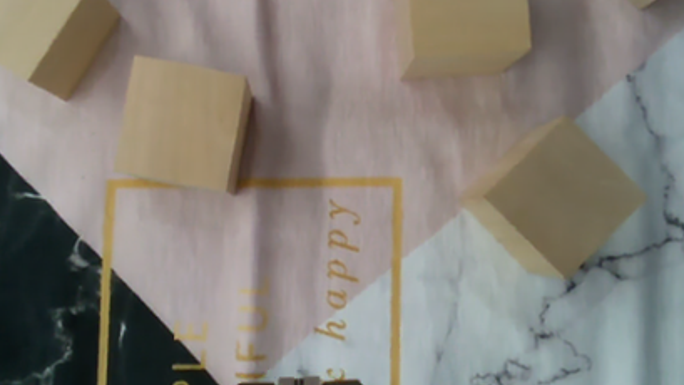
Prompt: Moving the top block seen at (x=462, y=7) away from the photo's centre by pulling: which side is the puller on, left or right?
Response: right

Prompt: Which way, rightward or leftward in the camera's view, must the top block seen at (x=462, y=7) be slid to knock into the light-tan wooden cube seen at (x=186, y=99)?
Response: leftward

